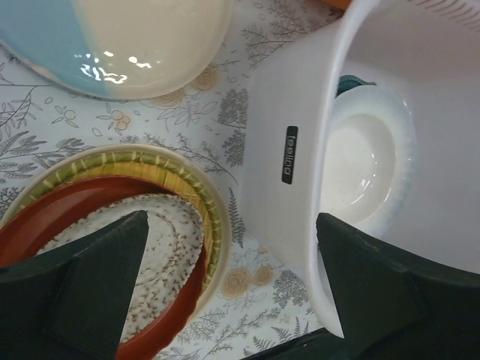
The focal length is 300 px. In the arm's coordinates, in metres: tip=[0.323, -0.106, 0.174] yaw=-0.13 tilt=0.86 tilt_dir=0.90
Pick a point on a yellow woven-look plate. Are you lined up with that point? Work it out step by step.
Yellow woven-look plate: pixel (159, 165)
Spot straight below the gripper: (162, 183)
Error right in the image ≈ 0.000 m
Error up in the image ≈ 0.015 m
Image right, in the arm's axes = (cos(yaw), sin(yaw)) = (cos(-0.13), sin(-0.13)) = (0.992, -0.130)
Image up, in the arm's axes = (-sin(yaw), cos(yaw)) = (0.130, 0.992)
Move = error right · image right + error up · image up = 0.000 · (0.992, -0.130) + 0.015 · (0.130, 0.992) = (0.002, 0.015) m
Target = tip + move = (0.323, -0.106) + (0.002, 0.015) = (0.325, -0.091) m
Distance to move = √(0.002² + 0.015²) = 0.015 m
Lined up (within 0.02 m)? 0.015 < 0.02, so yes
